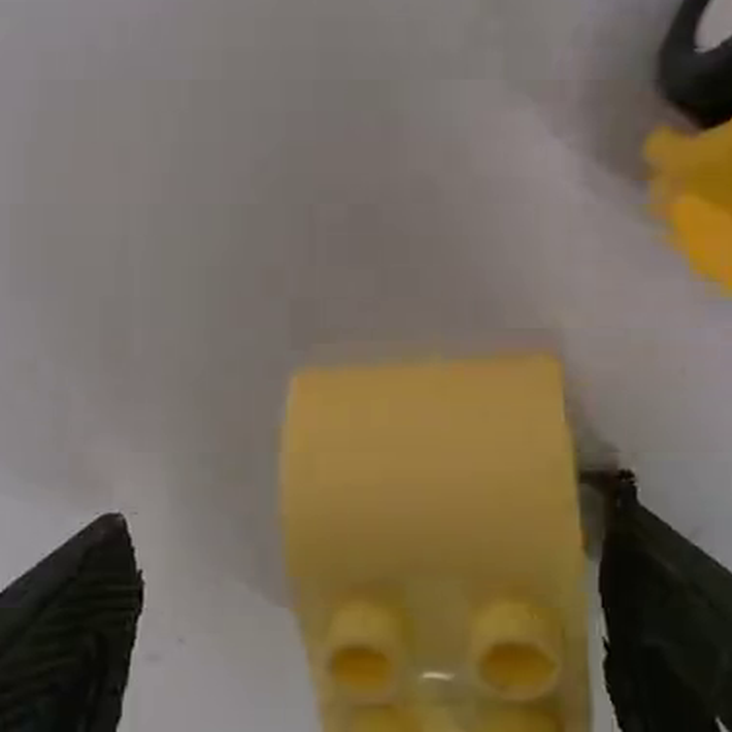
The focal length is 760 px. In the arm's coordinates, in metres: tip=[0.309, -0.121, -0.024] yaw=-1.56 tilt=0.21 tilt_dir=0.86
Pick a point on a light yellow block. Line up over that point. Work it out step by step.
Light yellow block: at (430, 470)
Where the gripper would land: (368, 548)
Offset right in the image ≈ 0.008 m
Offset up in the image ≈ 0.021 m
Image right, in the arm's axes = (cos(yaw), sin(yaw)) = (cos(-1.56), sin(-1.56)) = (0.011, -1.000)
Image up, in the arm's axes = (-sin(yaw), cos(yaw)) = (1.000, 0.011)
Move = offset right * image right + offset up * image up = 0.008 * (0.011, -1.000) + 0.021 * (1.000, 0.011) = (0.021, -0.008) m
Goal = tip + move = (0.309, -0.121) + (0.021, -0.008) = (0.330, -0.129) m
Length of the move = sqrt(0.021^2 + (-0.008)^2) = 0.022 m
Already lined up (within 0.02 m)? 0.022 >= 0.02, so no
